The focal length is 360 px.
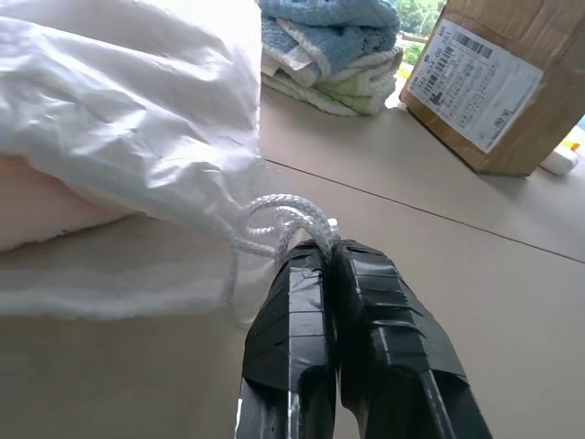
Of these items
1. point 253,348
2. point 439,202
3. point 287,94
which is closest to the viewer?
point 253,348

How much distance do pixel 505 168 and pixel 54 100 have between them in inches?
13.64

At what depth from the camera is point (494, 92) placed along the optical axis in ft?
0.962

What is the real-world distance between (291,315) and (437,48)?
0.354 metres

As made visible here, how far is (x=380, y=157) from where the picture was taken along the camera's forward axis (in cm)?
28.5

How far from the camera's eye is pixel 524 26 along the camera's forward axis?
0.269m

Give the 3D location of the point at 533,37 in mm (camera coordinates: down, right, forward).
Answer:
(-136, 181, 264)

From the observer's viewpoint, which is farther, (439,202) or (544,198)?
(544,198)

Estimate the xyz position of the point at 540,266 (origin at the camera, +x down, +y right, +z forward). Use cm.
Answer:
(3.0, 16.7, 23.7)

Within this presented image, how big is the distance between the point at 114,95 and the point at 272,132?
0.591 ft

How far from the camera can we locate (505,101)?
0.286 m

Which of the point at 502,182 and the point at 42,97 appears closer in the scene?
the point at 42,97

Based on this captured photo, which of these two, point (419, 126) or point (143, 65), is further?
point (419, 126)

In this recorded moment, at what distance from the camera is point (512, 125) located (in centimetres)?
28.7

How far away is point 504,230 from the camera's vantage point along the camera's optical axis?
258 mm

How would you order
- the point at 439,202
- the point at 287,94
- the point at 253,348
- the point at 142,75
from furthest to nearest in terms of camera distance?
the point at 287,94 → the point at 439,202 → the point at 142,75 → the point at 253,348

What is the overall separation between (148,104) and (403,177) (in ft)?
0.708

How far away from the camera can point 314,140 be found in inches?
10.73

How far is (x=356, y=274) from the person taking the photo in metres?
0.070

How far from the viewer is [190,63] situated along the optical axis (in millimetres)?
129

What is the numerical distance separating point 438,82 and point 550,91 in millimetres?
93

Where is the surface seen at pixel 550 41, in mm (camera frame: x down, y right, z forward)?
(-128, 188, 255)

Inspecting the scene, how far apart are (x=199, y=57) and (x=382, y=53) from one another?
23.3 cm
